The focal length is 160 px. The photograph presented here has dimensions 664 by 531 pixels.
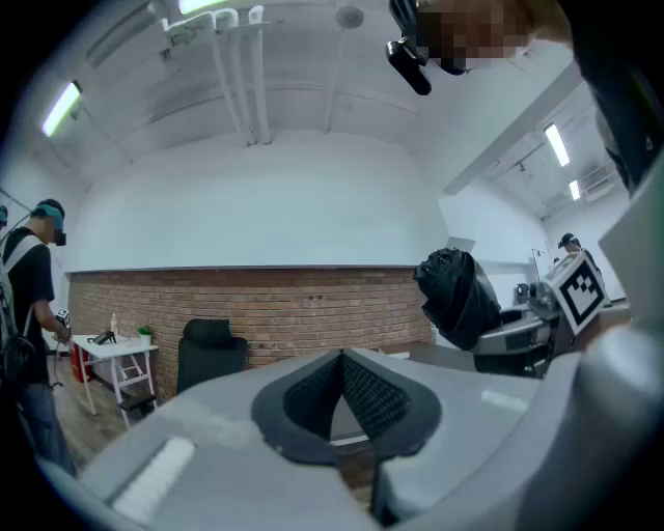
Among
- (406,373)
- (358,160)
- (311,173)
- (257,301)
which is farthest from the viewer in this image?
(358,160)

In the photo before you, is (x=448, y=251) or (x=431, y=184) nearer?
(x=448, y=251)

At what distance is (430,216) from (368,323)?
45.09 inches

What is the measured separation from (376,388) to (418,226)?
4.890 feet

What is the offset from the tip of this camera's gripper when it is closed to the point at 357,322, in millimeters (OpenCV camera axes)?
(172, 371, 1035)

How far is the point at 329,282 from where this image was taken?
3.935 feet

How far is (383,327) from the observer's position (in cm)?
115.9

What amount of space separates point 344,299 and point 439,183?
1470mm

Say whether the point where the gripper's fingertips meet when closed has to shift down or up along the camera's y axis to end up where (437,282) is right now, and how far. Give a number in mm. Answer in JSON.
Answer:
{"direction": "up", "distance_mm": 26}

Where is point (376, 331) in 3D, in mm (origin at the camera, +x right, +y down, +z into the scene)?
(329, 506, 1142)

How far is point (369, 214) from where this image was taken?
123.5 cm

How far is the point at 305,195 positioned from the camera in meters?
1.197

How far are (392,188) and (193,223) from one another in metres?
1.793

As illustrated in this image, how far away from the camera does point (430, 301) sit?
0.819ft

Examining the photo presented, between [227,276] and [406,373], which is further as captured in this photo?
[227,276]

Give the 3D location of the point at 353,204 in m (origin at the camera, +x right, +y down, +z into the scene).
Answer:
(0.162, -0.507, 1.235)

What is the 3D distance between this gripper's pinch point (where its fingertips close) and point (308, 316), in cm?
106.5

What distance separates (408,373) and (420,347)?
44.77 inches

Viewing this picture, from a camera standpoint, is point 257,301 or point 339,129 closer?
point 257,301

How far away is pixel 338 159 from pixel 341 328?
1.535m

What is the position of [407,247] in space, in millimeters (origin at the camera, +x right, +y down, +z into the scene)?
(606, -156, 1216)

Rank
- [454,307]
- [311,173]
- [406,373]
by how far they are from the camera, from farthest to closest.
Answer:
[311,173]
[454,307]
[406,373]

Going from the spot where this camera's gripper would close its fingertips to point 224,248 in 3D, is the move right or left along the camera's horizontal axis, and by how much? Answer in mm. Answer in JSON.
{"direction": "left", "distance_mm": 800}

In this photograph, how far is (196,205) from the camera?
105.0cm

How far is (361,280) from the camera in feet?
4.066

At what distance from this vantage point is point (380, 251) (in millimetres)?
1166

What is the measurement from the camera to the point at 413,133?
1466 mm
